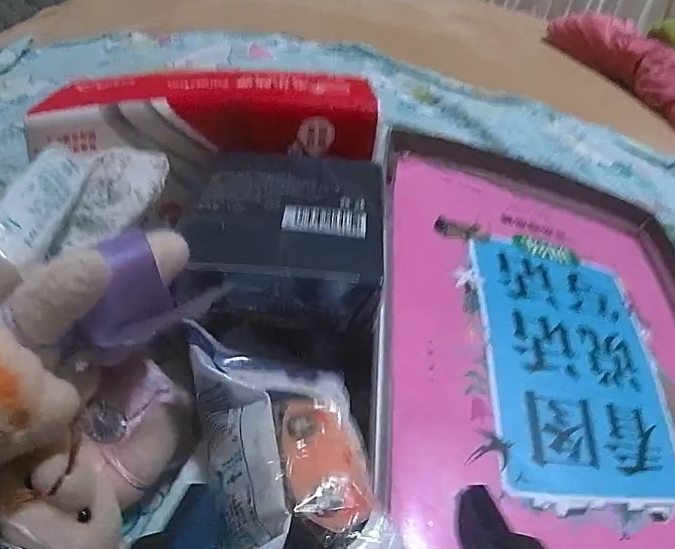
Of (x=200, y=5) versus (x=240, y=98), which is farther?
(x=200, y=5)

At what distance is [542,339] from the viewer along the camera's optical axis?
21.8 centimetres

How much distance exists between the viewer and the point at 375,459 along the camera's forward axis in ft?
0.432

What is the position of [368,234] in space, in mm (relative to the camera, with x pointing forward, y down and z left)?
(161, -14, -11)

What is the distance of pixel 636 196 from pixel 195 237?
0.437 meters

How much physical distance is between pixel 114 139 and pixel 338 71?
13.66 inches

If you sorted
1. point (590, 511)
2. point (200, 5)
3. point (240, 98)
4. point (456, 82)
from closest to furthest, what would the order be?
point (590, 511), point (240, 98), point (456, 82), point (200, 5)

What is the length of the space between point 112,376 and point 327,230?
0.089 metres

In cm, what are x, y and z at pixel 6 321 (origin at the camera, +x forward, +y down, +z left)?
(9.3, 0.7, 8.1)

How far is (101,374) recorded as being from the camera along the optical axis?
133mm

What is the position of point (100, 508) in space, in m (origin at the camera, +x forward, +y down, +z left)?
(0.109, 0.064, 0.070)

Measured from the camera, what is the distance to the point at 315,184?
179 mm

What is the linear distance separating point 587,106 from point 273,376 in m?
0.697

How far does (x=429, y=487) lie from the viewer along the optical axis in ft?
0.503

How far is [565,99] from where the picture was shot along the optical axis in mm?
606

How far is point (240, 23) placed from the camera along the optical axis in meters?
0.605

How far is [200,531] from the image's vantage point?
0.291ft

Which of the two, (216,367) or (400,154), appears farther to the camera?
(400,154)

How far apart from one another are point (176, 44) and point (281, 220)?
48.1 cm

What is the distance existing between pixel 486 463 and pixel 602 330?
0.125 meters

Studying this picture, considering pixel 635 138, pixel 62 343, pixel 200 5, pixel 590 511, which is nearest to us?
pixel 62 343

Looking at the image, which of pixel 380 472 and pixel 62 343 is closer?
pixel 62 343

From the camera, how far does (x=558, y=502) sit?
0.505ft
